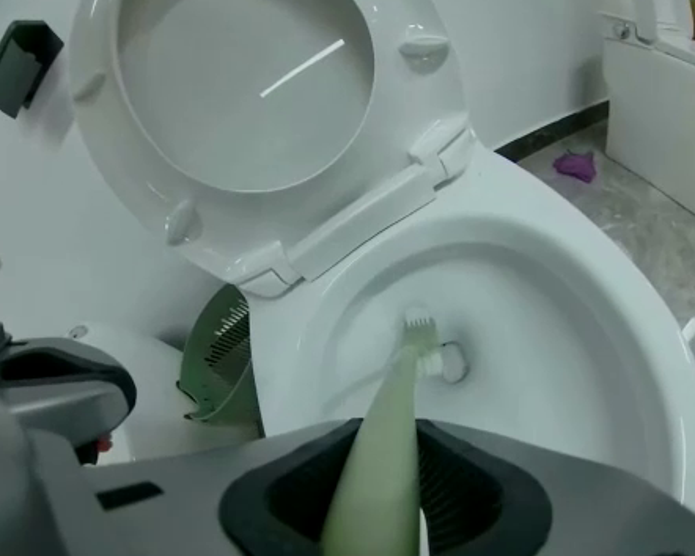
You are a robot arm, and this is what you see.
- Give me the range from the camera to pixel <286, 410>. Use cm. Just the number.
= 20.9
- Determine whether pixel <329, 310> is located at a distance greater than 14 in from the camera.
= No.
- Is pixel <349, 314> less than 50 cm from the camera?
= Yes.
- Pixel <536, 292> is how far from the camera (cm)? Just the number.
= 22.3
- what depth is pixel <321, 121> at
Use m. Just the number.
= 0.242
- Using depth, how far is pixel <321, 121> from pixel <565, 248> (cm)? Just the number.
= 26.9
